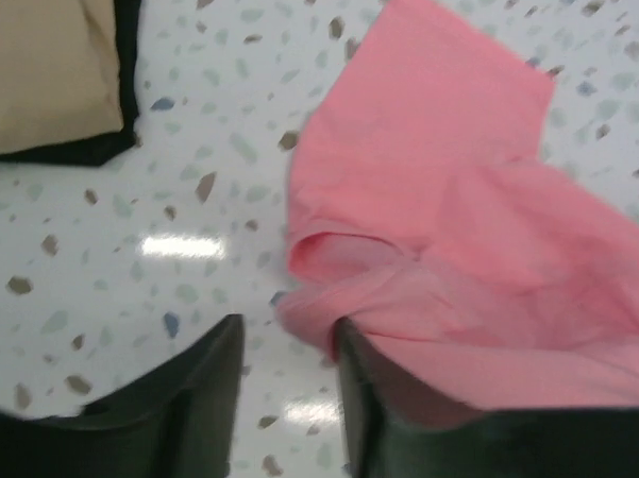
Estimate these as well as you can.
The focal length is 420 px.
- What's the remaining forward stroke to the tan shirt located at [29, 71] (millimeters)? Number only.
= 202
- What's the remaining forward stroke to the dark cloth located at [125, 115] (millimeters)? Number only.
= 223
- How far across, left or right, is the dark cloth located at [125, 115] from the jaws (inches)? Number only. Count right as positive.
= -5.5
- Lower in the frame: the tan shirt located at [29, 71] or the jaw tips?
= the jaw tips
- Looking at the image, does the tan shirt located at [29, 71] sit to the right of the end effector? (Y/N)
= N
